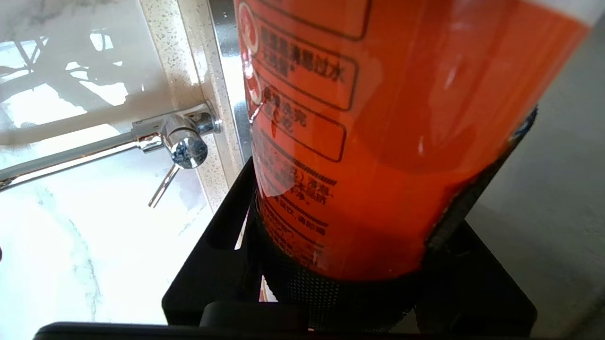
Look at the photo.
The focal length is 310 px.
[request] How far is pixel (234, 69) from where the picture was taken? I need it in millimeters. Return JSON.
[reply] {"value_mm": 384}
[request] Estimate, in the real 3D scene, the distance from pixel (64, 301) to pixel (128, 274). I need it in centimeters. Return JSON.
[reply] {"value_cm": 10.6}
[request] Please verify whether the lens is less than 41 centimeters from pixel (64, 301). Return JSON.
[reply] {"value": false}
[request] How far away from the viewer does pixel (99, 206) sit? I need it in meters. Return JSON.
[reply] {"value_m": 0.501}
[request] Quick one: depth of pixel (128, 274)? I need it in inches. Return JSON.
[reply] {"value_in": 23.5}
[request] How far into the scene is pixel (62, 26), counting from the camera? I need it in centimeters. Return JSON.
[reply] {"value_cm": 36.1}
